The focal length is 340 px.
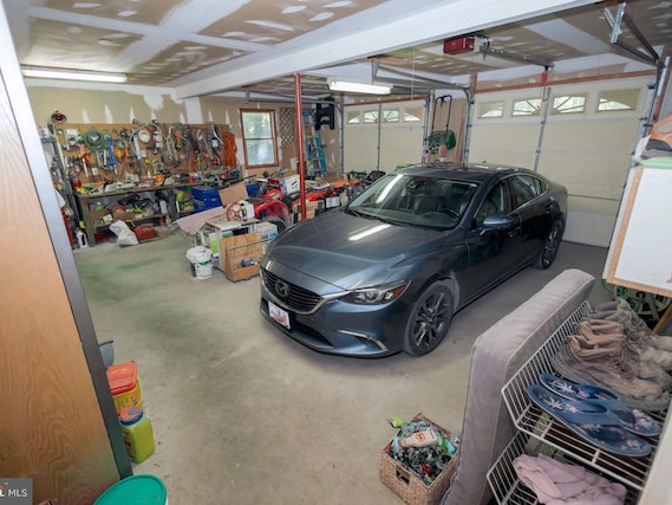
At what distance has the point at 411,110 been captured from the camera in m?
7.61

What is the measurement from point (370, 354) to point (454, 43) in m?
3.25

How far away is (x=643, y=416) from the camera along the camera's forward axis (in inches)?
43.6

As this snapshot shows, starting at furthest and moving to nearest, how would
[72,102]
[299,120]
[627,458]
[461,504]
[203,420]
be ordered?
1. [72,102]
2. [299,120]
3. [203,420]
4. [461,504]
5. [627,458]

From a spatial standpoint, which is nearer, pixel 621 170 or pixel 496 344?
pixel 496 344

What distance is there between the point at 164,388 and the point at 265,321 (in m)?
1.04

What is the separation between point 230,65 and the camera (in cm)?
480

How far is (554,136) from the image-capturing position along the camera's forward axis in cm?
551

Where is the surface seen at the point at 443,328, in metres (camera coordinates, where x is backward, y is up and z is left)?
(-2.79, -0.62, -0.88)

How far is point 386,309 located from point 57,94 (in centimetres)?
690

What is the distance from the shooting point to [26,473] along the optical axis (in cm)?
129

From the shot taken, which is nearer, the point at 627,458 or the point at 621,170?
the point at 627,458

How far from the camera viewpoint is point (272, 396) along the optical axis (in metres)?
2.30

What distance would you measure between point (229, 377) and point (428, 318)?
156cm

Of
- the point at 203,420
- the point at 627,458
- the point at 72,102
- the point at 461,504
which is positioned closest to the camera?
the point at 627,458

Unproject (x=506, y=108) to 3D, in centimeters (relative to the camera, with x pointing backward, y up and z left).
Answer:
(-601, 254, -299)

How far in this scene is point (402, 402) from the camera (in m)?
2.25

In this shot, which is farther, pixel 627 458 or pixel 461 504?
pixel 461 504

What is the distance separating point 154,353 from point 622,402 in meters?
3.01

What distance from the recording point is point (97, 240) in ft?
19.5

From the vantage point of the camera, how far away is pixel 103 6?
251 centimetres

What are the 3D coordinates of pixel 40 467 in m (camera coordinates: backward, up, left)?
(-1.32, -0.86, 1.18)

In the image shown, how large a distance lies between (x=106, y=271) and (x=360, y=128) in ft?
21.9
